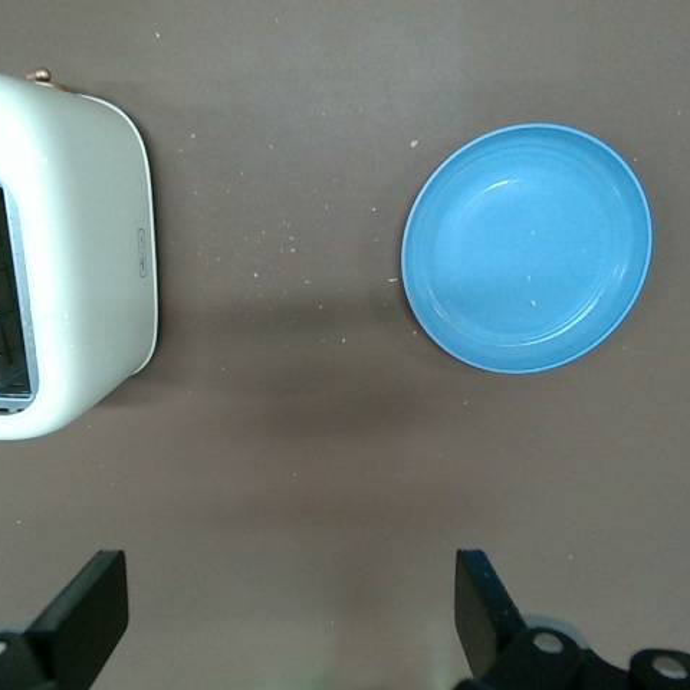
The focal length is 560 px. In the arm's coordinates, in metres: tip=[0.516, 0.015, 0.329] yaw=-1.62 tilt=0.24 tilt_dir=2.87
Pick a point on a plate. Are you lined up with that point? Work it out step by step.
Plate: at (526, 252)
Where the gripper would land: (335, 300)
Gap right in the image ≈ 0.160 m
Gap up in the image ≈ 0.040 m
Image right, in the arm's axes = (cos(yaw), sin(yaw)) = (cos(-1.62), sin(-1.62)) = (-0.049, -0.999)
Image up, in the arm's axes = (-sin(yaw), cos(yaw)) = (0.999, -0.049)
Move = gap right · image right + gap up · image up = 0.160 · (-0.049, -0.999) + 0.040 · (0.999, -0.049) = (0.032, -0.162) m
Target = tip + move = (0.516, 0.015) + (0.032, -0.162) = (0.548, -0.147) m
Length of the move = √(0.032² + (-0.162)²) = 0.165 m
Lined up (within 0.02 m)? 0.165 ≥ 0.02, so no
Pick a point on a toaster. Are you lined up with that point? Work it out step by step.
Toaster: at (12, 279)
Where the gripper would land: (335, 300)
Gap right in the image ≈ -0.201 m
Gap up in the image ≈ 0.047 m
Image right, in the arm's axes = (cos(yaw), sin(yaw)) = (cos(-1.62), sin(-1.62)) = (-0.049, -0.999)
Image up, in the arm's axes = (-sin(yaw), cos(yaw)) = (0.999, -0.049)
Move = gap right · image right + gap up · image up = -0.201 · (-0.049, -0.999) + 0.047 · (0.999, -0.049) = (0.057, 0.198) m
Target = tip + move = (0.516, 0.015) + (0.057, 0.198) = (0.573, 0.213) m
Length of the move = √(0.057² + 0.198²) = 0.206 m
Lined up (within 0.02 m)? 0.206 ≥ 0.02, so no
